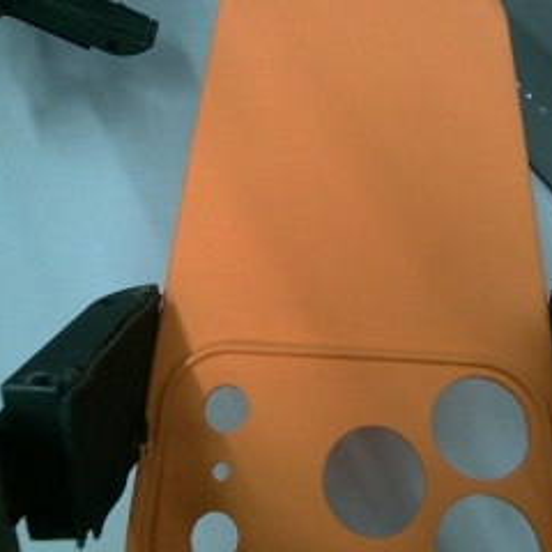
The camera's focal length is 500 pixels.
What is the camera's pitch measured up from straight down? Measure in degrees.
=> 24
